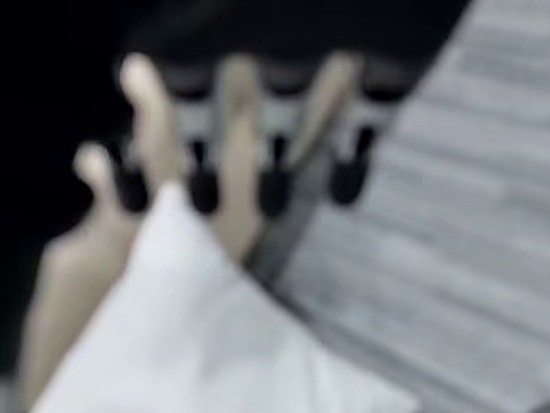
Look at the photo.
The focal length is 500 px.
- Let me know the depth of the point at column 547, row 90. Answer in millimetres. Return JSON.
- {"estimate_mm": 729}
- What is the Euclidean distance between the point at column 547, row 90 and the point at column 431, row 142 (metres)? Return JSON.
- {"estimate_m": 0.16}
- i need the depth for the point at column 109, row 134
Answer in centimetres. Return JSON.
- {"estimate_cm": 7}
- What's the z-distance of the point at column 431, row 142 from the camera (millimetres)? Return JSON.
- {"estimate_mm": 759}
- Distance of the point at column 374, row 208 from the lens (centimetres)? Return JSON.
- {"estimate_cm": 75}
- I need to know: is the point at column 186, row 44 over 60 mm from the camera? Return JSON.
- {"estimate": true}
